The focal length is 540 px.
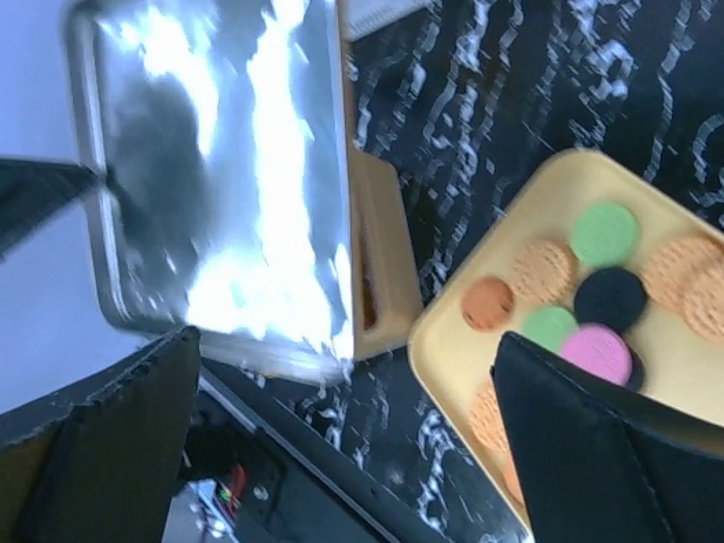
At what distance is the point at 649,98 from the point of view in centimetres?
36.8

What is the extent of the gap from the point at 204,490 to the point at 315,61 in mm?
599

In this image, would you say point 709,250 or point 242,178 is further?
point 709,250

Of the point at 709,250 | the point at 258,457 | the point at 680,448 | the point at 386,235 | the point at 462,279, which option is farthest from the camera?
the point at 258,457

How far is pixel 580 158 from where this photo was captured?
1.260ft

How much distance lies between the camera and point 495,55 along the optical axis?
46.1cm

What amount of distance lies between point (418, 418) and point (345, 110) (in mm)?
321

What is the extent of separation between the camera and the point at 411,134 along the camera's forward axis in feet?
1.690

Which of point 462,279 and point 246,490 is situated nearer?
point 462,279

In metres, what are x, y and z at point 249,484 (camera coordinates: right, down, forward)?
(-0.125, 0.236, 0.591)

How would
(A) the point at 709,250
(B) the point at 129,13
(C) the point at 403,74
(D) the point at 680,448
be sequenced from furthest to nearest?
(C) the point at 403,74 → (A) the point at 709,250 → (B) the point at 129,13 → (D) the point at 680,448

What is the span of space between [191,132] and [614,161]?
0.284 m

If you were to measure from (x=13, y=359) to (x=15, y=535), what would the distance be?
794mm

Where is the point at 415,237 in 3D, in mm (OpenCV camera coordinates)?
(48, -31, 490)

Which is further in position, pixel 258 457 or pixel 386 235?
pixel 258 457

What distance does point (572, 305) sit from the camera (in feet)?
1.229

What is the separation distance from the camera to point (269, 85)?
0.220 m

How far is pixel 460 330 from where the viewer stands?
1.437 feet

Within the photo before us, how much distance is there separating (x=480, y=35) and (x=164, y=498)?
0.465 m

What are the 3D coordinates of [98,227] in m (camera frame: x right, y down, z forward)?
(-0.156, -0.026, 0.313)

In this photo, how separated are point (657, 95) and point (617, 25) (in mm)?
67

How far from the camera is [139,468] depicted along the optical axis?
0.106 meters

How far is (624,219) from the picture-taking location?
14.02 inches
